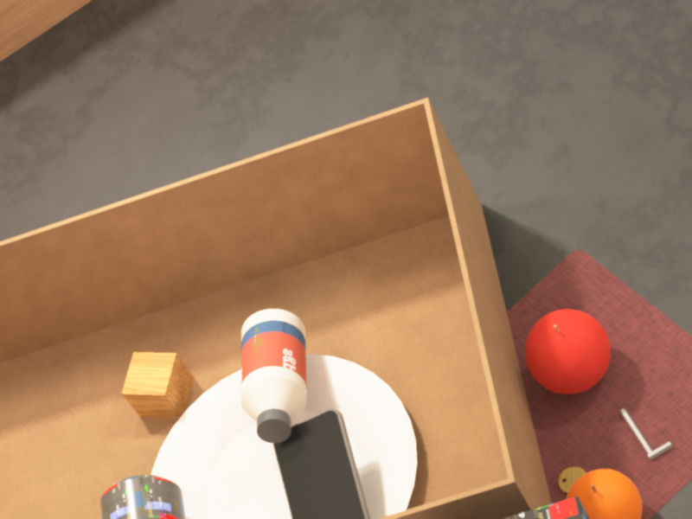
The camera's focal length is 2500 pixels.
<question>0.1 metres wide hole, the block at (157, 385) pass or not
A. No
B. Yes</question>
<answer>B</answer>
<question>So how far away from us is the hex key at (642, 438) in this picture?
A. 2.14 metres
B. 1.28 metres</question>
<answer>A</answer>
<question>Give me the depth of the block at (157, 385).
A. 3.51 metres
B. 5.40 metres
C. 2.28 metres</question>
<answer>C</answer>
<question>Could you tell me the width of the bottle?
A. 0.22 metres
B. 0.03 metres
C. 0.11 metres
D. 0.06 metres</question>
<answer>D</answer>
<question>how far away is the bottle from the camera in this shot
A. 3.70 metres
B. 2.19 metres</question>
<answer>B</answer>
<question>Can you measure the block at (157, 385) to the hex key at (642, 438)?
A. 0.28 metres
B. 0.45 metres
C. 0.18 metres
D. 0.71 metres</question>
<answer>B</answer>
